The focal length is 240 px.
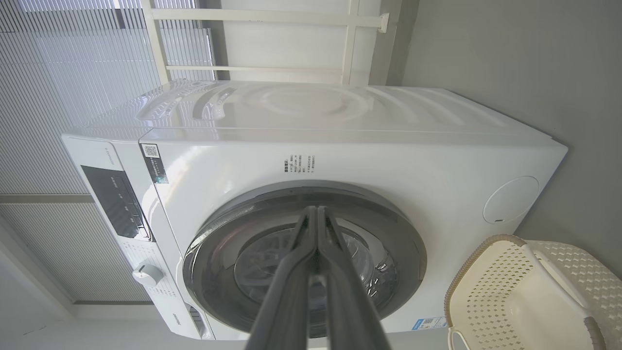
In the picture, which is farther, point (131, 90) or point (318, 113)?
point (131, 90)

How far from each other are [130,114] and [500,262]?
71.3 centimetres

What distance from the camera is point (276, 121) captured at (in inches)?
15.48

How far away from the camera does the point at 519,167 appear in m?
0.375

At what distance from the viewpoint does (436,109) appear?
0.506m

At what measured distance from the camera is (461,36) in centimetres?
64.0

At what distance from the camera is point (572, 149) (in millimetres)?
372

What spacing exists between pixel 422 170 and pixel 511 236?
0.173 metres

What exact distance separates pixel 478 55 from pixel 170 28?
3.649 feet

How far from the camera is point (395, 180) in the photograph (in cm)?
37.3

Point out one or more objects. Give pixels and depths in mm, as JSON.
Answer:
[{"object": "door", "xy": [403, 233], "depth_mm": 387}]

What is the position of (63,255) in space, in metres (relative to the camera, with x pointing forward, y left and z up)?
(1.624, 1.782, -0.579)

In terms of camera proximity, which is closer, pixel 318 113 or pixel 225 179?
pixel 225 179

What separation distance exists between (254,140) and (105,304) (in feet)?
8.311

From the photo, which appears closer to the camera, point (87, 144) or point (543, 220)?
point (87, 144)

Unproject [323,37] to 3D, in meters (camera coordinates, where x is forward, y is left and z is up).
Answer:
(0.993, -0.055, 0.581)

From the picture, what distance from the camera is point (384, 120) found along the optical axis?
16.81 inches

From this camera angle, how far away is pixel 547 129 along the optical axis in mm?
415
